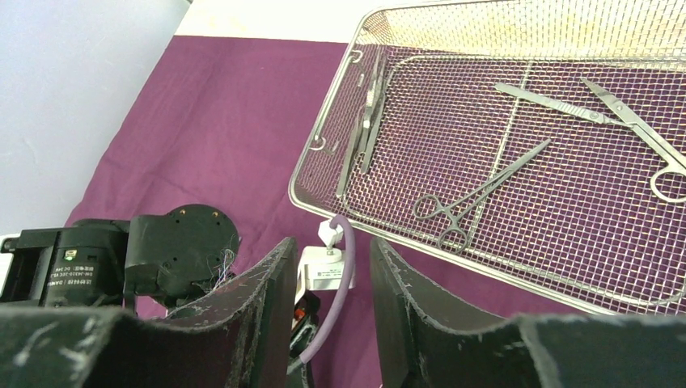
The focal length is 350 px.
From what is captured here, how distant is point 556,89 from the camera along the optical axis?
33.6 cm

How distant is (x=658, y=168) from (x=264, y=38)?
1.916 feet

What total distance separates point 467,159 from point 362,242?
0.140 meters

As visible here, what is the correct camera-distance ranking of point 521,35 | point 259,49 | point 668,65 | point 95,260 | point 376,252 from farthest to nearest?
point 259,49
point 521,35
point 668,65
point 95,260
point 376,252

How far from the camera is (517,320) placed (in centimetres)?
3.4

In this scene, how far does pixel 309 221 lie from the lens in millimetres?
431

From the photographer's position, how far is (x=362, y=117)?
428 mm

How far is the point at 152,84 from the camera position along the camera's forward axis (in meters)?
0.781

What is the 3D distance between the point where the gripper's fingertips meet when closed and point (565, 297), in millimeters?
175

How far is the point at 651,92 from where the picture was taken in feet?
0.971

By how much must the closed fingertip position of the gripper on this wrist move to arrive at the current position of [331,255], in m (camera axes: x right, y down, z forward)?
(-0.006, 0.029, 0.144)

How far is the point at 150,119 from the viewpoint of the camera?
0.729 meters

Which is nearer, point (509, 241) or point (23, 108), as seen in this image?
point (509, 241)

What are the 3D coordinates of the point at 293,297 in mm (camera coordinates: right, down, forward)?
(-18, 36, 126)

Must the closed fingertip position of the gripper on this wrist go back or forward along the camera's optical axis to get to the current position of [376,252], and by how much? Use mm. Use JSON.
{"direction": "back", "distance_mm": 22}

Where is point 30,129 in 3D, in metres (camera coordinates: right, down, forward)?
(-0.643, -0.137, 0.710)

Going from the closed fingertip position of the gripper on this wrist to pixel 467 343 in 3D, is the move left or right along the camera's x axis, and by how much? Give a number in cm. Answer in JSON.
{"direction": "right", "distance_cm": 1.9}

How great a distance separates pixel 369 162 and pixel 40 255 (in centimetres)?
30.6

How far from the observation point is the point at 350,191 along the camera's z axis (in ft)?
1.356

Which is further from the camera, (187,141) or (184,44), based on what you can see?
(184,44)

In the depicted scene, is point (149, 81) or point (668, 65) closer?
point (668, 65)

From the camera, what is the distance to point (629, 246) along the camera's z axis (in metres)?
0.268

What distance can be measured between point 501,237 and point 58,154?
894 mm

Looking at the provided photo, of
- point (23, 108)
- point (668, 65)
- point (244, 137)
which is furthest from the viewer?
point (23, 108)

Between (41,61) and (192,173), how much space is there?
1.424 feet

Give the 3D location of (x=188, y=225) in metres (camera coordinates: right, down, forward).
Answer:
(-0.107, 0.020, 0.240)

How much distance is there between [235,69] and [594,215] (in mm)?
585
